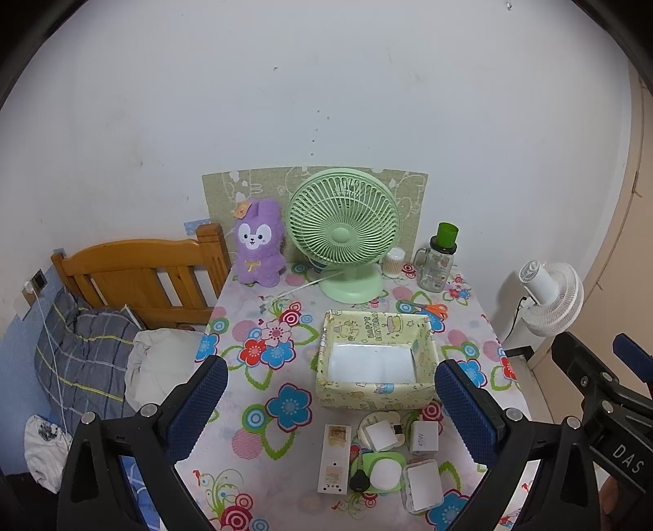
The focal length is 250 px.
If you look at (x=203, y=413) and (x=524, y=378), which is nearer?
(x=203, y=413)

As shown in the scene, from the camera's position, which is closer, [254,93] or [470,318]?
[254,93]

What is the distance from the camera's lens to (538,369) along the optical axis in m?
1.109

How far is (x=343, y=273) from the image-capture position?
0.646 meters

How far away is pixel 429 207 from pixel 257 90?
0.549 meters

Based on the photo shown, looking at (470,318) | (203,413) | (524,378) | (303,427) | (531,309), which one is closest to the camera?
(203,413)

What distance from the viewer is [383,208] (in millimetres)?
423

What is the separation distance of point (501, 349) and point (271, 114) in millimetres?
788

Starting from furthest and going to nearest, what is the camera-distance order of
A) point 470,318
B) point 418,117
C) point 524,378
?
point 524,378 > point 470,318 > point 418,117

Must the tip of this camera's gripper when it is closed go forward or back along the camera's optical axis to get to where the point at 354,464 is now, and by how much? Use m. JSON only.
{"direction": "forward", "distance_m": 0.197}

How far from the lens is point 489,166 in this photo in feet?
1.818

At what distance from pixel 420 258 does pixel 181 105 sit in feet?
2.488

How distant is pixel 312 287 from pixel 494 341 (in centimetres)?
49.6

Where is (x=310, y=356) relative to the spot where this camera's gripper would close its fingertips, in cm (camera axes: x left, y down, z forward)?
(3.8, 11.1, 37.0)

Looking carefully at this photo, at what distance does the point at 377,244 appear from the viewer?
1.531 feet

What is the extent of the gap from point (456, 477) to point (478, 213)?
701 mm

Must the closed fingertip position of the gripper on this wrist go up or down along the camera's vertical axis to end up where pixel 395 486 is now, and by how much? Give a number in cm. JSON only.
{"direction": "down", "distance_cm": 26.9}

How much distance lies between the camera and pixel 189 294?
2.557ft

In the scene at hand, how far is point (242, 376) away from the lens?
1.496 ft

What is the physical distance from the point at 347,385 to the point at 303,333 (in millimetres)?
221

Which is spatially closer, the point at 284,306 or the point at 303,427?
the point at 303,427

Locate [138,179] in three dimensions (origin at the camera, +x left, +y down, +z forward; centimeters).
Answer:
(56.2, -31.1, 53.0)

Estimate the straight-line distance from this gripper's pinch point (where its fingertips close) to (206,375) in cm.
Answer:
6.5

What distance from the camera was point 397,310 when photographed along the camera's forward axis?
60.4 cm

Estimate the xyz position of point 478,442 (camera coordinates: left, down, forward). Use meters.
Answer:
(-0.051, 0.054, 0.063)

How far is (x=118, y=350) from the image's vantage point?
643mm

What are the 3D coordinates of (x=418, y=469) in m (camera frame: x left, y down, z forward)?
(-0.136, 0.281, 0.290)
